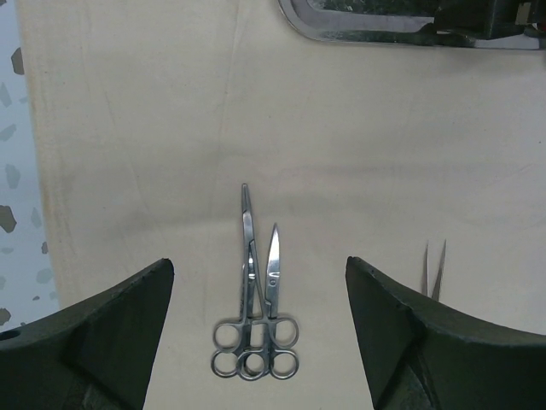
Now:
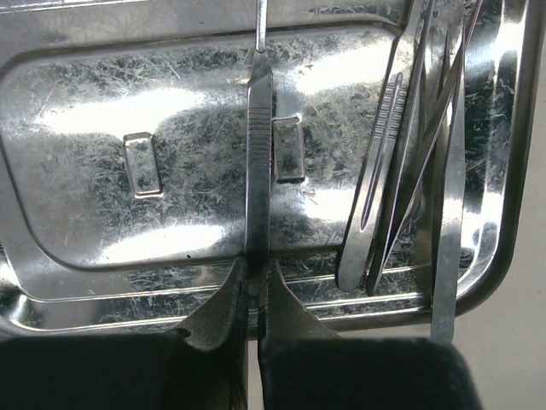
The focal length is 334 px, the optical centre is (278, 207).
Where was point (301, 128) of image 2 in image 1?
out of view
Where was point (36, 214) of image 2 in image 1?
out of view
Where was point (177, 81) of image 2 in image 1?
out of view
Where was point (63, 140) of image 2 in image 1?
out of view
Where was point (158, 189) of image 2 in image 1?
out of view
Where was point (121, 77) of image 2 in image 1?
out of view
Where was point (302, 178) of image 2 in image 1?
out of view
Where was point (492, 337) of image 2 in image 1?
out of view
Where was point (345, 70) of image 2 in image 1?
out of view
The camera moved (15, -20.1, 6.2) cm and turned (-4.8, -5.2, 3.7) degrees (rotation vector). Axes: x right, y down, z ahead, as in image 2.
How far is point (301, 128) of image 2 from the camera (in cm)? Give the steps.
Same point in image 1: out of view, so can't triangulate
Depth ≈ 13.3 cm
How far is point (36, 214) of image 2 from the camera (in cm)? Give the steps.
Same point in image 1: out of view, so can't triangulate
Depth ≈ 14.0 cm
